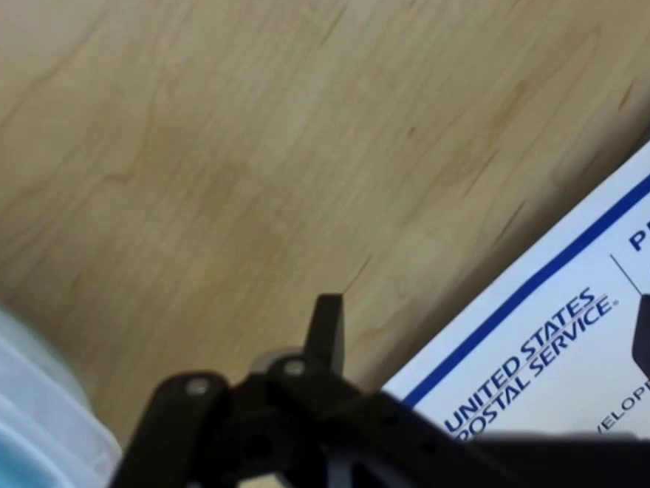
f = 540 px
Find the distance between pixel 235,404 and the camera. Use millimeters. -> 112 millimeters
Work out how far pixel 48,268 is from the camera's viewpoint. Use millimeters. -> 186 millimeters
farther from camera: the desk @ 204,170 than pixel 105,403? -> nope
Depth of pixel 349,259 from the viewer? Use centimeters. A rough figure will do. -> 20 centimeters
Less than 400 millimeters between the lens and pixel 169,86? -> yep
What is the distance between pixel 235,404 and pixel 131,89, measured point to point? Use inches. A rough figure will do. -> 4 inches
